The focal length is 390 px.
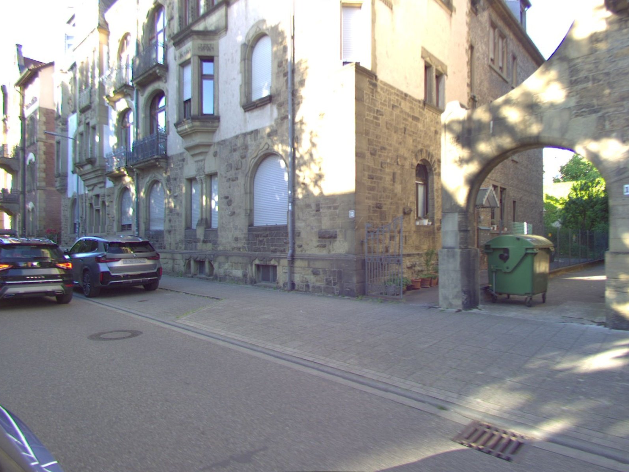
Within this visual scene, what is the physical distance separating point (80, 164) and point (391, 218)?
19.5 meters

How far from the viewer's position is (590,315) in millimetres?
6842

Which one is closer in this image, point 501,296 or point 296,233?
point 501,296

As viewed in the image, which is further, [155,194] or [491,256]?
[155,194]

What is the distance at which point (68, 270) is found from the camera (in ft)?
29.3

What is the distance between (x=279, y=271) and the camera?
11.2m

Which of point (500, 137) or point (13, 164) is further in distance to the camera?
point (13, 164)

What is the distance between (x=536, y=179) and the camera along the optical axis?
23.0 meters

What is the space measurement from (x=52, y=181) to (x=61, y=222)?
3020 millimetres

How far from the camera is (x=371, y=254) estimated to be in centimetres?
981

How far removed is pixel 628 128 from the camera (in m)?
5.75

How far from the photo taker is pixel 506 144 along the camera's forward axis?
6953mm

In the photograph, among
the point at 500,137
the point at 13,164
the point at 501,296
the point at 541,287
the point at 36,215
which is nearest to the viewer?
the point at 500,137

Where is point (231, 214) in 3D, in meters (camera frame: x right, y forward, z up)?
(-2.68, 12.83, 0.68)

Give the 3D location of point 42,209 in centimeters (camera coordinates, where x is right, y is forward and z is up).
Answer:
(-2041, 3020, 196)

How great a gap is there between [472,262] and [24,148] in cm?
3775

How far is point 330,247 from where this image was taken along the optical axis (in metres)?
9.88

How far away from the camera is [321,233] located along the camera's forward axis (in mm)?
10050

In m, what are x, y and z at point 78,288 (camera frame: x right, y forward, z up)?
(-5.21, 8.87, -1.12)

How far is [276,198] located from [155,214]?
7941 mm

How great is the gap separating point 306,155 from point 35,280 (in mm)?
6669

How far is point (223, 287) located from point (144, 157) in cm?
825

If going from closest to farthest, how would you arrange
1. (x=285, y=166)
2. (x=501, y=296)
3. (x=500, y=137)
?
(x=500, y=137) < (x=501, y=296) < (x=285, y=166)
